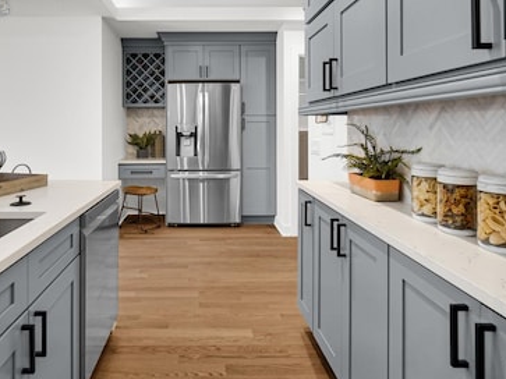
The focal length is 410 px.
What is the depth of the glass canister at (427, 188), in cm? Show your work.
Endpoints: (425, 162), (421, 219)
Physical size ≈ 21.3 cm
Apparent size = sqrt((425 - 421)^2 + (219 - 162)^2) = 57 px
Depth = focal length * physical size / apparent size = 410 * 21.3 / 57 = 153.2 cm
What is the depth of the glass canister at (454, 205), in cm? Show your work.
Endpoints: (456, 167), (454, 234)
Physical size ≈ 21.7 cm
Apparent size = sqrt((456 - 454)^2 + (234 - 167)^2) = 67 px
Depth = focal length * physical size / apparent size = 410 * 21.7 / 67 = 132.8 cm
